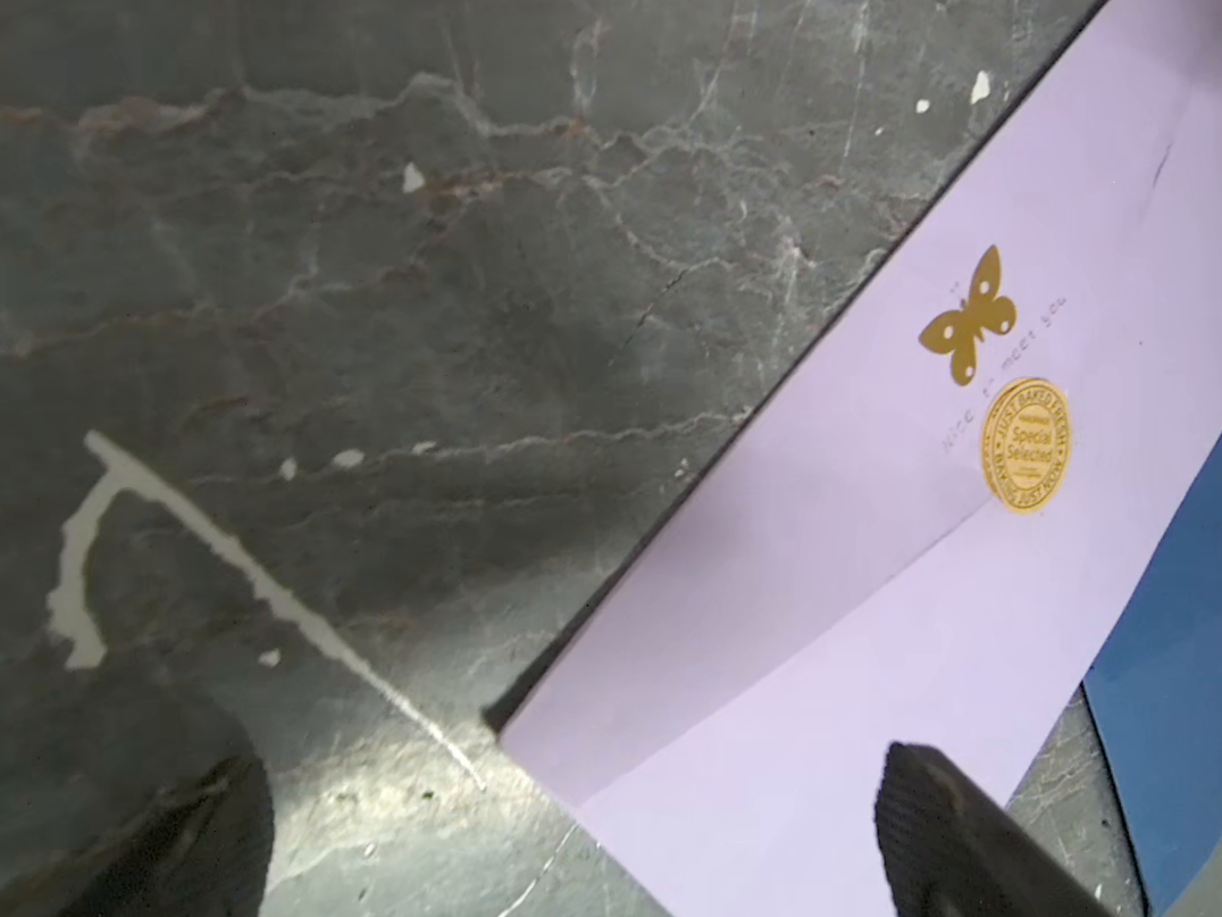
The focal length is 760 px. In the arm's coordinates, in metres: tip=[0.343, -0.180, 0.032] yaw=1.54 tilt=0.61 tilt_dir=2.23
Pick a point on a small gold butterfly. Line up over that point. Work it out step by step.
Small gold butterfly: at (989, 314)
Where the gripper would land: (512, 728)
Error right in the image ≈ 0.102 m
Error up in the image ≈ 0.055 m
Image right, in the arm's axes = (cos(yaw), sin(yaw)) = (cos(1.54), sin(1.54)) = (0.031, 1.000)
Image up, in the arm's axes = (-sin(yaw), cos(yaw)) = (-1.000, 0.031)
Move = error right × image right + error up × image up = 0.102 × (0.031, 1.000) + 0.055 × (-1.000, 0.031) = (-0.052, 0.104) m
Goal = tip + move = (0.343, -0.180) + (-0.052, 0.104) = (0.291, -0.076) m
Length of the move = √((-0.052)² + 0.104²) = 0.116 m
Lined up before moving (within 0.02 m)? 0.116 ≥ 0.02, so no
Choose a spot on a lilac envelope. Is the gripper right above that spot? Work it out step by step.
Lilac envelope: at (845, 608)
Where the gripper would land: (512, 728)
Error right in the image ≈ 0.067 m
Error up in the image ≈ 0.004 m
Image right, in the arm's axes = (cos(yaw), sin(yaw)) = (cos(1.54), sin(1.54)) = (0.031, 1.000)
Image up, in the arm's axes = (-sin(yaw), cos(yaw)) = (-1.000, 0.031)
Move = error right × image right + error up × image up = 0.067 × (0.031, 1.000) + 0.004 × (-1.000, 0.031) = (-0.002, 0.067) m
Goal = tip + move = (0.343, -0.180) + (-0.002, 0.067) = (0.341, -0.113) m
Length of the move = √((-0.002)² + 0.067²) = 0.067 m
Lined up (within 0.02 m)? 0.067 ≥ 0.02, so no
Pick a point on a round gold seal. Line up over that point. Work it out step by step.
Round gold seal: at (1027, 423)
Where the gripper would land: (512, 728)
Error right in the image ≈ 0.118 m
Error up in the image ≈ 0.034 m
Image right, in the arm's axes = (cos(yaw), sin(yaw)) = (cos(1.54), sin(1.54)) = (0.031, 1.000)
Image up, in the arm's axes = (-sin(yaw), cos(yaw)) = (-1.000, 0.031)
Move = error right × image right + error up × image up = 0.118 × (0.031, 1.000) + 0.034 × (-1.000, 0.031) = (-0.030, 0.119) m
Goal = tip + move = (0.343, -0.180) + (-0.030, 0.119) = (0.313, -0.061) m
Length of the move = √((-0.030)² + 0.119²) = 0.123 m
Lined up before moving (within 0.02 m)? 0.123 ≥ 0.02, so no
